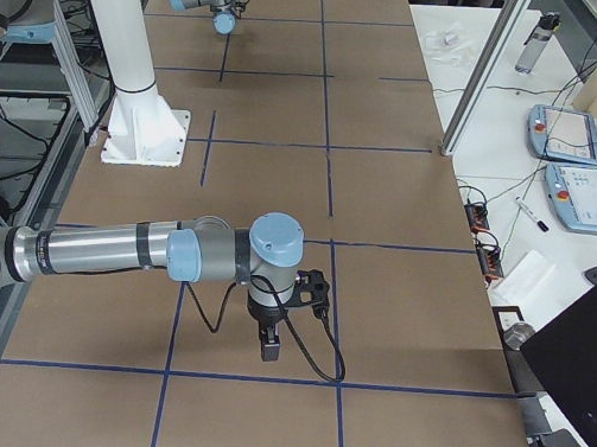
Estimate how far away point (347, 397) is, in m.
0.988
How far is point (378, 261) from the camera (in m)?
1.203
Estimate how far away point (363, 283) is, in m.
1.164
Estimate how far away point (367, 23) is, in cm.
194.3
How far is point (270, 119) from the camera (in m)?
1.555
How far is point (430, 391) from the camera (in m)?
0.999
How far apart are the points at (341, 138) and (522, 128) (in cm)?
76.2
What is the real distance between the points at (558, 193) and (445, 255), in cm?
55.6
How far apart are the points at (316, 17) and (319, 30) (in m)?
0.115
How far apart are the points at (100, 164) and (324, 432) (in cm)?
104.2
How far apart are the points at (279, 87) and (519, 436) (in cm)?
132.7
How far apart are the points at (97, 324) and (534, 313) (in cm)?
118.3
